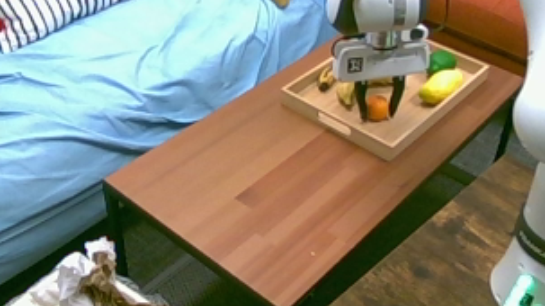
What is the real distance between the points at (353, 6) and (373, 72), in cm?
23.4
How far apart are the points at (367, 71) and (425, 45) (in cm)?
12.5
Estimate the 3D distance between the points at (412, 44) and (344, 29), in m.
0.208
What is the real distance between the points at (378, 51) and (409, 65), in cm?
7.7
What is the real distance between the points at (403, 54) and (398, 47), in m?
0.022
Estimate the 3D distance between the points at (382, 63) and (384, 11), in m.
0.193
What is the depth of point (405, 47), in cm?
142.4
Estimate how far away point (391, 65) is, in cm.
143.3
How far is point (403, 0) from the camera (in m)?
1.256
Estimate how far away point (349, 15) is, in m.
1.245
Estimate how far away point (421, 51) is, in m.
1.435
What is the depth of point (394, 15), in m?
1.262
